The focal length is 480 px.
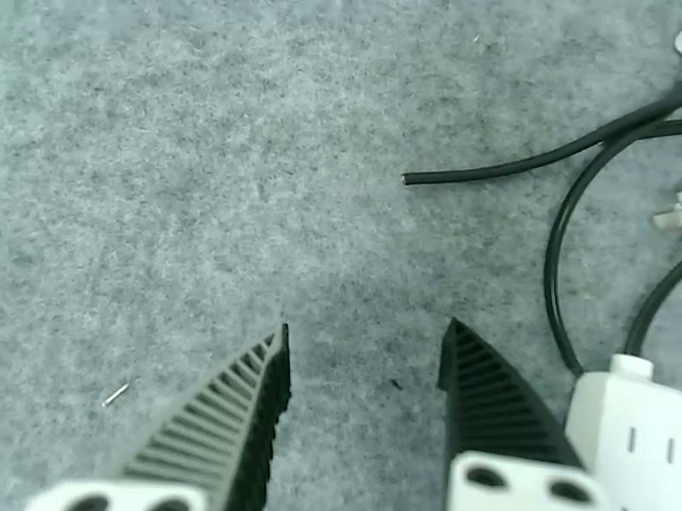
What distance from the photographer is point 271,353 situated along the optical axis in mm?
111

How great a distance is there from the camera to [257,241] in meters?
0.160

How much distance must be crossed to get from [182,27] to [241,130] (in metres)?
0.044

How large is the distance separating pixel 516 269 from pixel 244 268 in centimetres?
9.2

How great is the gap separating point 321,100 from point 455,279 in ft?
0.256

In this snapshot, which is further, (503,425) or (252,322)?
(252,322)

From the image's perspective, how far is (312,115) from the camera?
0.169 m

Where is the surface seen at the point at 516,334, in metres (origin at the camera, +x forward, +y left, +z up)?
(0.160, -0.059, -0.026)

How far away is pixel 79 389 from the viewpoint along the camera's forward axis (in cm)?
15.0

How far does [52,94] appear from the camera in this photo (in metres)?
0.165

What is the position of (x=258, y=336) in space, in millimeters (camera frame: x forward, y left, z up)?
(156, 26, -26)

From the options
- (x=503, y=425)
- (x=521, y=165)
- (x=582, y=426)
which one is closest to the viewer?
(x=503, y=425)

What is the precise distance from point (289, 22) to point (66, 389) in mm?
144

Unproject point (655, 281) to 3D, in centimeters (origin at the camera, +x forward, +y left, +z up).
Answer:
(16.6, -10.9, -0.9)

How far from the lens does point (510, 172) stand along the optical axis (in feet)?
0.552

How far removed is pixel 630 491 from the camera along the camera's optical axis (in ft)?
0.438

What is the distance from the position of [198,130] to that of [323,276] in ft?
0.217

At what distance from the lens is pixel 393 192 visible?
166mm

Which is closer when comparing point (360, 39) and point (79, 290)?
point (79, 290)

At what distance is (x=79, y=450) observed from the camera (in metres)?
0.147

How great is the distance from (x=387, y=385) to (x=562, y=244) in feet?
0.254

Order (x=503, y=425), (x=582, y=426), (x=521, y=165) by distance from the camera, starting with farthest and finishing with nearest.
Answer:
(x=521, y=165)
(x=582, y=426)
(x=503, y=425)

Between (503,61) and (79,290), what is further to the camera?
(503,61)
